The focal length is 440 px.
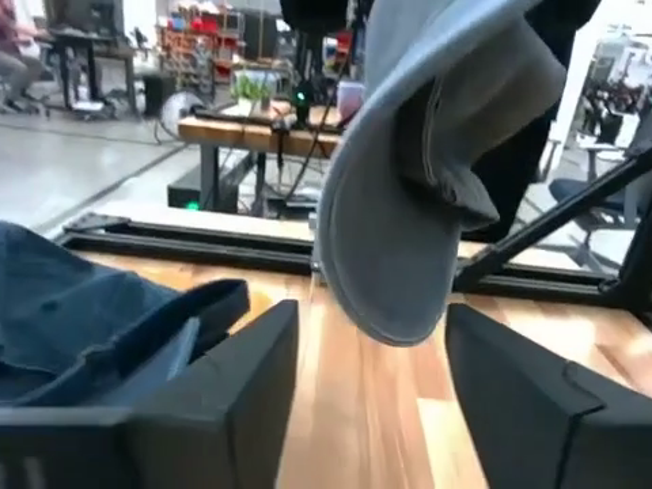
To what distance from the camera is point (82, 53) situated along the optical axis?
14.816 ft

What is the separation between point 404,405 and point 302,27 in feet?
0.97

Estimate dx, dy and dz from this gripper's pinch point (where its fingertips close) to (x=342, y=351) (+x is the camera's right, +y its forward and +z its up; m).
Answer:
(0.003, 0.321, -0.084)

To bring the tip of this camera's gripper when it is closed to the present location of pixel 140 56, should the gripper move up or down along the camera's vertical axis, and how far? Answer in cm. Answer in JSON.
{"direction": "up", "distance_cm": 195.3}

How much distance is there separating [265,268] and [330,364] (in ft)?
0.64

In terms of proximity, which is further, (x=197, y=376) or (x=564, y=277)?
(x=564, y=277)

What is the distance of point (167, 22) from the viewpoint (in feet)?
14.55

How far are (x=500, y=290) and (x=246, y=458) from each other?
0.56 meters

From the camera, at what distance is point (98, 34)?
4437 mm

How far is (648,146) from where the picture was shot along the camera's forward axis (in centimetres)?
50.2

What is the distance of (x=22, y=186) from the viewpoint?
303.0 centimetres

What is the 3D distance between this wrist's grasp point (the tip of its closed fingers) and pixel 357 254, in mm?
19

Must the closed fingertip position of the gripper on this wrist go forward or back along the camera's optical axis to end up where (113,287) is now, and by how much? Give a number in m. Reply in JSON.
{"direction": "forward", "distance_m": 0.224}

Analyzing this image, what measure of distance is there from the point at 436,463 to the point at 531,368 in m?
0.28

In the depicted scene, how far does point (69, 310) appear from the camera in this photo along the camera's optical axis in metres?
0.30

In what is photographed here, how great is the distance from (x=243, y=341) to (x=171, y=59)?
515.1 cm

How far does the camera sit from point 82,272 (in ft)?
1.10

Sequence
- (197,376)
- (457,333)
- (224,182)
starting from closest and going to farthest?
(197,376), (457,333), (224,182)

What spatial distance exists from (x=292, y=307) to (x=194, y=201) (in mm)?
1878

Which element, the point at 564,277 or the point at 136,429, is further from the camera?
the point at 564,277

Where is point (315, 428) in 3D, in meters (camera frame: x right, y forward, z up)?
(-0.008, 0.336, -0.141)

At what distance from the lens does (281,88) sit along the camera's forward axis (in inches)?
70.89

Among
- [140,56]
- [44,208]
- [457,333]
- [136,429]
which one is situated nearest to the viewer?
[136,429]

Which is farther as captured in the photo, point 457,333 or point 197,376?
point 457,333

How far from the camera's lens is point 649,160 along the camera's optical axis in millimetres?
500

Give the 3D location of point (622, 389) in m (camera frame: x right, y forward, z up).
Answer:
(0.045, 0.064, -0.022)

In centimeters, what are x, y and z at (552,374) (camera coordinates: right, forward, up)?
(3.6, 6.8, -2.1)
